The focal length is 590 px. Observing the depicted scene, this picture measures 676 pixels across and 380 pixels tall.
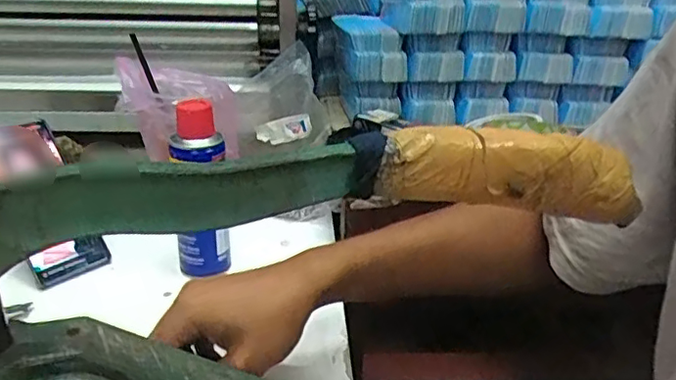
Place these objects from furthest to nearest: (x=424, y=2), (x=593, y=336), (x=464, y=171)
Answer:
(x=593, y=336) → (x=424, y=2) → (x=464, y=171)

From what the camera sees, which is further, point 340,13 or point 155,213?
point 340,13

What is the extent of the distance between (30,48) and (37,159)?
1.024 feet

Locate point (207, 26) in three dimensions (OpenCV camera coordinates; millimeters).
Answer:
(-176, -220, 793)

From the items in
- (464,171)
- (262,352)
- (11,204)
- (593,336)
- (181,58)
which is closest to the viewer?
(11,204)

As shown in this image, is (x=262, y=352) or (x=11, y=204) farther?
(x=262, y=352)

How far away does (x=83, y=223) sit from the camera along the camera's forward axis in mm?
217

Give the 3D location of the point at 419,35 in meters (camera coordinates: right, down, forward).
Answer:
(0.097, -0.184, 0.712)

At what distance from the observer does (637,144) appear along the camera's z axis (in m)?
0.357

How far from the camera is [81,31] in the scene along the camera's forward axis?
31.80 inches

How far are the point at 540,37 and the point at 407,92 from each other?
0.566ft

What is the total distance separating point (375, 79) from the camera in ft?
2.426

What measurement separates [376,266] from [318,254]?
0.145 feet

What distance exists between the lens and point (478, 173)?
25.6 centimetres

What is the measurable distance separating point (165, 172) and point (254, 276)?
0.633ft

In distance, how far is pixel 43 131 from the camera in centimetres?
62.0

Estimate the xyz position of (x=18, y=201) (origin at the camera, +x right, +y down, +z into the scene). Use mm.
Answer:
(-116, 4, 207)

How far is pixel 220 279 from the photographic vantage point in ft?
1.287

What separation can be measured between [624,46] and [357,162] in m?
0.636

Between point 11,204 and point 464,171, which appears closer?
point 11,204

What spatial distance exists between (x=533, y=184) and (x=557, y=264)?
17.3 cm

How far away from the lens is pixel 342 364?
47.5 cm

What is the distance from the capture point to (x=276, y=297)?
0.388 metres
